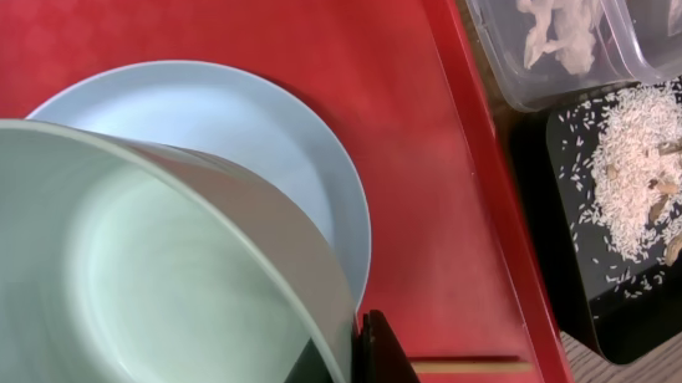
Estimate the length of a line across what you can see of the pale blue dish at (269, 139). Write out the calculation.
Actual span: about 16.0 cm
Edge pixels: (102, 73), (370, 226)
Span in the image = sqrt((370 - 102)^2 + (226 - 73)^2) = 309 px
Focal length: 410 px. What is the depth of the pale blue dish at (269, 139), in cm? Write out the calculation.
Distance = focal length * actual span / span in the image = 410 * 16.0 / 309 = 21.2 cm
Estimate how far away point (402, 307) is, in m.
0.261
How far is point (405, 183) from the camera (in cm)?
26.2
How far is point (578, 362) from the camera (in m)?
0.312
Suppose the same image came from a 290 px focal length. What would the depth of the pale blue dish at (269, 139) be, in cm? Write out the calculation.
Distance = focal length * actual span / span in the image = 290 * 16.0 / 309 = 15.0 cm
